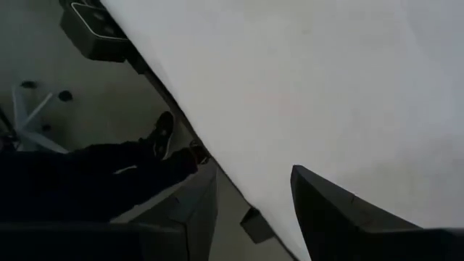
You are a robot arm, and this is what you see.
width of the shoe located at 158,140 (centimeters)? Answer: 10.2 centimeters.
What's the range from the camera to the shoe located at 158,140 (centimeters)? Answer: 118.6 centimeters.
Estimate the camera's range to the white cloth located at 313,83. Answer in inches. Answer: 7.4 inches.
